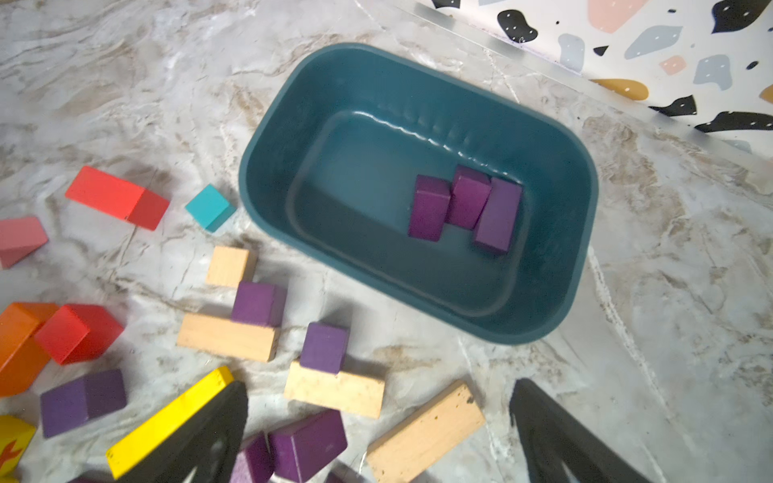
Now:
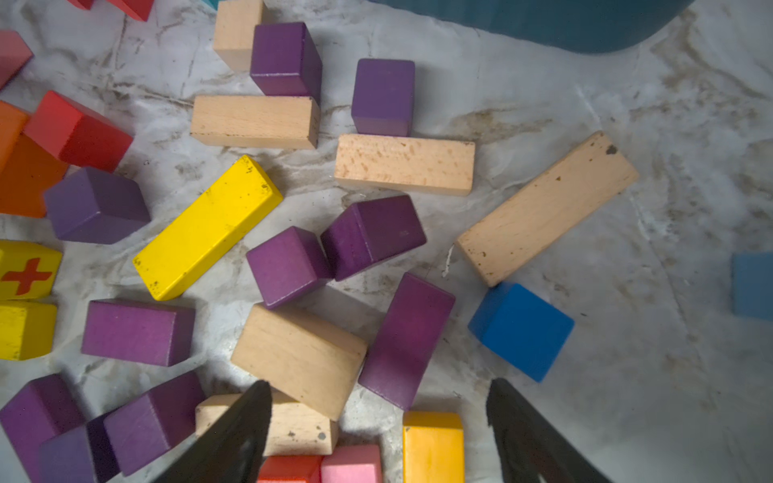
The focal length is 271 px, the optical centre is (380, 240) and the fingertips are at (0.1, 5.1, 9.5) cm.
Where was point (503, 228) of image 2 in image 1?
[397, 452]
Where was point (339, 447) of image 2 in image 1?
out of view
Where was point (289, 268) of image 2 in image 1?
out of view
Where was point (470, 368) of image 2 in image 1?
out of view
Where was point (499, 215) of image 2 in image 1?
[395, 441]
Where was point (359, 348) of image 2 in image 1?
out of view
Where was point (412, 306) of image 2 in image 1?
out of view
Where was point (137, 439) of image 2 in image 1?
out of view
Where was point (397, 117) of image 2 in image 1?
[332, 363]
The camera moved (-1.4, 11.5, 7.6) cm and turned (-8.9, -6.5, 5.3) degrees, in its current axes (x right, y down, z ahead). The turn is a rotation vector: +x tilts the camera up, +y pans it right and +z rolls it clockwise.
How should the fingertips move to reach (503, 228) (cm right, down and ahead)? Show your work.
In image 1: (397, 452)
Lens distortion: small, but non-square pixels can throw off triangulation
Depth ≈ 13.6 cm
Right of the camera = (x - centre x) * depth / focal length = (503 - 380) * 13.6 / 271 = 6.2 cm
Down from the camera = (y - centre y) * depth / focal length = (228 - 240) * 13.6 / 271 = -0.6 cm
From the fingertips = (right, down, depth) - fingertips = (6.2, -0.6, 13.6) - (0.1, 5.1, 9.5) = (6.1, -5.7, 4.1) cm
Between the fingers? no
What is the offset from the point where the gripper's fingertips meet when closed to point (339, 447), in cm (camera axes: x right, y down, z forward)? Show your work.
In image 1: out of view, so can't triangulate
Depth ≈ 14.4 cm
Right of the camera ≈ -2.2 cm
Down from the camera ≈ 10.3 cm
From the fingertips = (right, down, depth) - fingertips = (-2.2, 10.3, 14.4) - (0.1, 5.1, 9.5) = (-2.3, 5.2, 4.9) cm
Between the fingers? no
